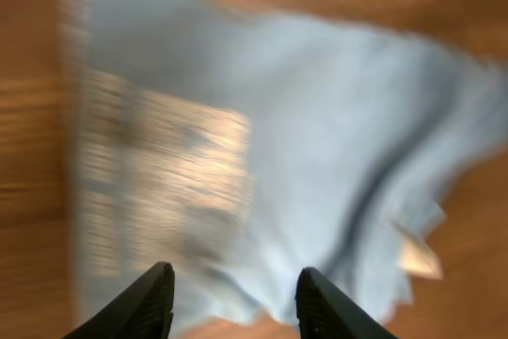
Measured along the approach axis, the fingertips are short of the light blue T-shirt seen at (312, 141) by 11.8 cm.
To face the light blue T-shirt head-on, the hand should translate 4.9 cm to the right and 0.1 cm up.
